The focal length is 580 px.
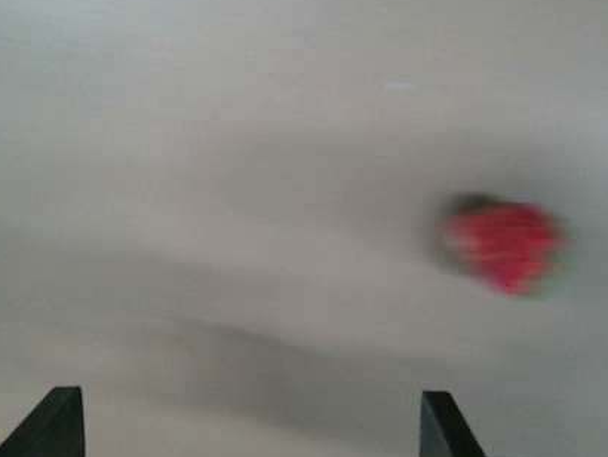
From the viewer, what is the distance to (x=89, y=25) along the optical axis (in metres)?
0.198

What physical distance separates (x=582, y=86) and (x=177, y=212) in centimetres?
15.1

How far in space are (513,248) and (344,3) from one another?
10.0 centimetres

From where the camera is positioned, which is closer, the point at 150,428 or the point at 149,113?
the point at 149,113

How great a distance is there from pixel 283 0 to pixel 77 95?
0.082 metres

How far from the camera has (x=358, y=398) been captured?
0.753 ft

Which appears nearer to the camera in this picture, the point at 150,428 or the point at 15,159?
the point at 15,159

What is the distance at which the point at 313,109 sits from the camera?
202 mm

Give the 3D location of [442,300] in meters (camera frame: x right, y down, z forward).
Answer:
(0.052, 0.027, 0.218)

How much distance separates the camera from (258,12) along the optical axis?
19.4 centimetres

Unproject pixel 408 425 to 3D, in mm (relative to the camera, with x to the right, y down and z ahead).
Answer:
(41, 77, 231)

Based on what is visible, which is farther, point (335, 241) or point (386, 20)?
point (335, 241)

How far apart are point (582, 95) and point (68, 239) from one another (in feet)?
0.636

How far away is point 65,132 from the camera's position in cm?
20.7

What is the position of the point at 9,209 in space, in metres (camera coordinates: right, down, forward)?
(-0.112, -0.007, 0.215)

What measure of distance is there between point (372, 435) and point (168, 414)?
0.270 feet

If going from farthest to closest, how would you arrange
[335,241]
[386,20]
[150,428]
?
[150,428]
[335,241]
[386,20]

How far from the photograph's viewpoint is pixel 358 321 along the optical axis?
22.1 cm

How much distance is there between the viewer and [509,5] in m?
0.191

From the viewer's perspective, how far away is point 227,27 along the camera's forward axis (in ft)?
0.643

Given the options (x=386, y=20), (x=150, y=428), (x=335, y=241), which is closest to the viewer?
(x=386, y=20)

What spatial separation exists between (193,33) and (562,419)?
20.2 cm

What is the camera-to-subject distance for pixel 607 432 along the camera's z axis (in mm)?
229
